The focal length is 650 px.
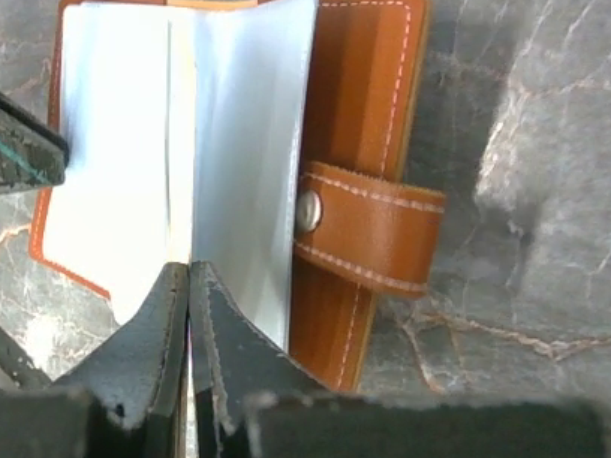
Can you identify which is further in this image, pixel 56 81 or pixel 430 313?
pixel 56 81

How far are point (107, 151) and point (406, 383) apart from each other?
116 millimetres

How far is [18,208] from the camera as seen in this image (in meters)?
0.256

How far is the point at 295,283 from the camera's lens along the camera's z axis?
0.523ft

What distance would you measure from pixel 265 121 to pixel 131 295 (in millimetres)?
78

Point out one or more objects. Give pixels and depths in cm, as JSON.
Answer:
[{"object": "holder", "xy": [358, 65], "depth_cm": 14.8}]

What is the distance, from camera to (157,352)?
89 millimetres

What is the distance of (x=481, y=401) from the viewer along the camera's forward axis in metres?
0.035

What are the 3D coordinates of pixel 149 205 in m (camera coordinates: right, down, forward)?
(-0.048, -0.007, 0.193)

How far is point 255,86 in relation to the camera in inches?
6.56

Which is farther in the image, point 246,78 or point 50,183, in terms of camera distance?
point 50,183

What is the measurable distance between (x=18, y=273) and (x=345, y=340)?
6.46 inches

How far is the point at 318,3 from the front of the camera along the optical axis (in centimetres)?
15.8

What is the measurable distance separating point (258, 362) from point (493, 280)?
0.086 m

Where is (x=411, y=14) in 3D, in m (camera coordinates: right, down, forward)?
(0.022, -0.046, 0.140)

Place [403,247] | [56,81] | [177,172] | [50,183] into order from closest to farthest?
[403,247] < [177,172] < [50,183] < [56,81]

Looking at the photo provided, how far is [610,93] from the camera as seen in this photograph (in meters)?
0.146

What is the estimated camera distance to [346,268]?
14.4 cm
